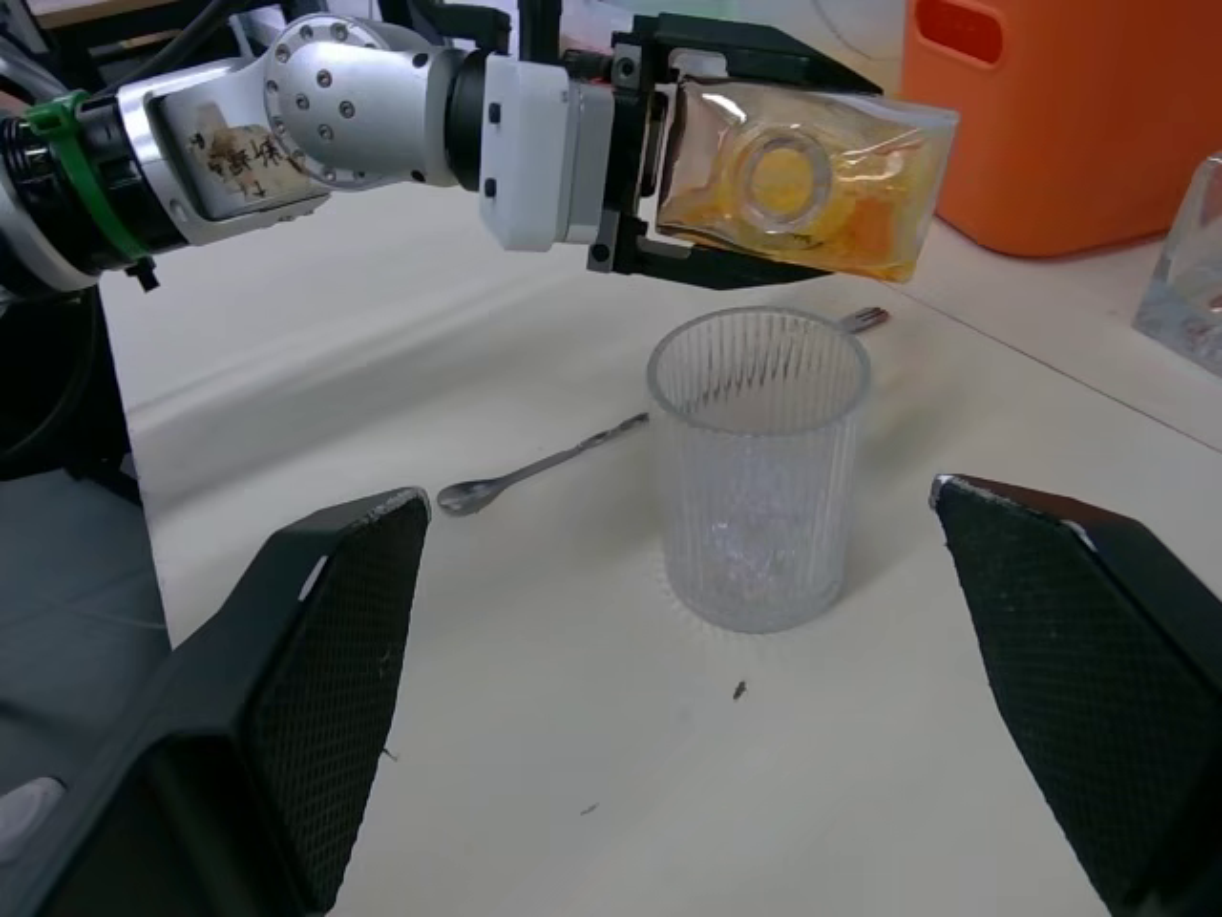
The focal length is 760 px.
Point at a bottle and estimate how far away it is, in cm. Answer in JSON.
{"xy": [816, 180], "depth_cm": 22.8}
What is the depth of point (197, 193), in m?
0.278
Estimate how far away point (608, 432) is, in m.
0.351
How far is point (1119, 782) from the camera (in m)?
0.068
